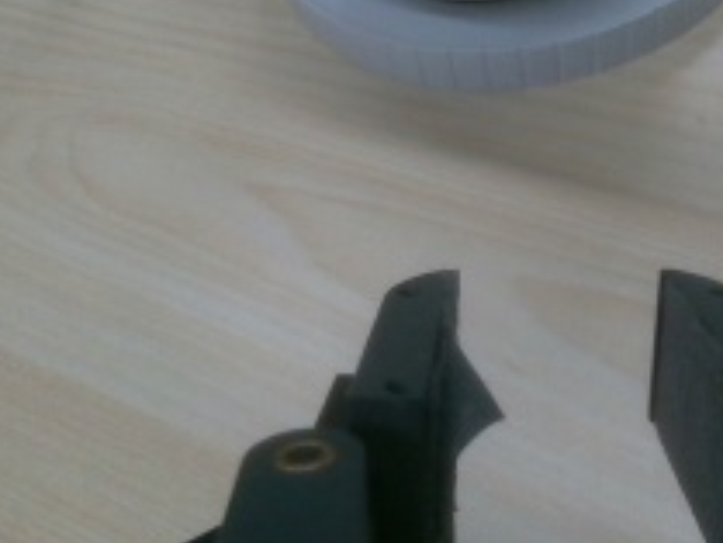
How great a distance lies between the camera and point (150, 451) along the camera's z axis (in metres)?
0.19

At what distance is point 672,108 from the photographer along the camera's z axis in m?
0.20

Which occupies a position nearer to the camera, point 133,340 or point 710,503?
point 710,503

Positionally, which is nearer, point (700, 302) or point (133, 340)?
point (700, 302)

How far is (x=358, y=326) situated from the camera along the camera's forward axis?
193mm

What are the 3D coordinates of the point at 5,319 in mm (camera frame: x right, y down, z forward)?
(-97, 14, 227)

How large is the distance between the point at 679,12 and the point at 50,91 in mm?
203

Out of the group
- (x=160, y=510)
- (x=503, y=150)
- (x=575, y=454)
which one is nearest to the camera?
(x=575, y=454)

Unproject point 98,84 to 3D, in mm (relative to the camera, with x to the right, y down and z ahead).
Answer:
(-85, -62, 265)

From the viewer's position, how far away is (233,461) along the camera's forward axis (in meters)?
0.19

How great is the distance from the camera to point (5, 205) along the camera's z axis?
0.817ft

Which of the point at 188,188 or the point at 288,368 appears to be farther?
the point at 188,188

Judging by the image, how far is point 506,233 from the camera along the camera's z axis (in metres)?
0.19

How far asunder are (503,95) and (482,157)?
0.075ft

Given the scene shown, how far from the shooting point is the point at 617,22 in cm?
19.9

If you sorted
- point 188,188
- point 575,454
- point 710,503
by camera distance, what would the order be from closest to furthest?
point 710,503, point 575,454, point 188,188

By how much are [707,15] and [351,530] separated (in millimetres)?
204

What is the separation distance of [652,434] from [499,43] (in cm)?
11.5

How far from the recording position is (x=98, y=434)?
0.20m

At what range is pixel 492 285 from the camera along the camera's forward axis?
187 mm

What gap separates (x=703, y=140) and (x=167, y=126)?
161mm

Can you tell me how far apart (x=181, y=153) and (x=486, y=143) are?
0.306 feet

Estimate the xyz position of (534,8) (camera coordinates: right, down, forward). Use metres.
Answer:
(0.049, -0.075, 0.209)
